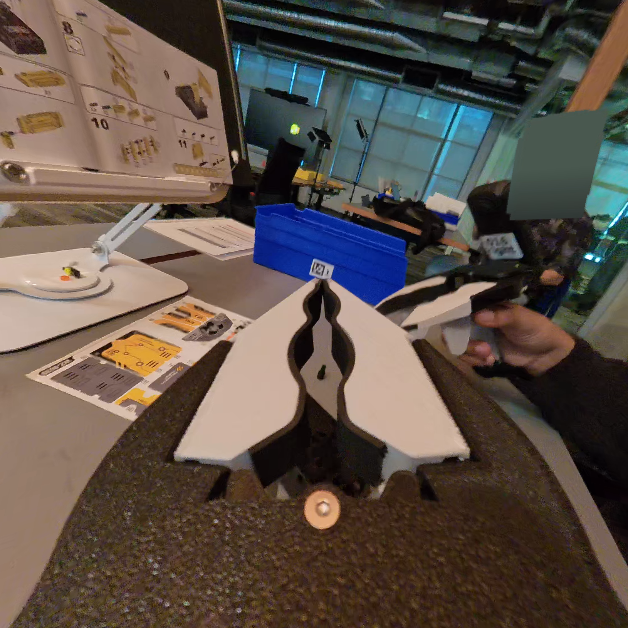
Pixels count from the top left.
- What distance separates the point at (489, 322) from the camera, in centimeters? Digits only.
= 28.3
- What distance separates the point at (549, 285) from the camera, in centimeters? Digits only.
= 229.5
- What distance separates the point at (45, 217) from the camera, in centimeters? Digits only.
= 233.9
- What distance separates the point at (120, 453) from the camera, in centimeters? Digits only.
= 6.6
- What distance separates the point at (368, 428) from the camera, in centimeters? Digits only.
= 6.9
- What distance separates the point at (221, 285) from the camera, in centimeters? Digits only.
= 46.6
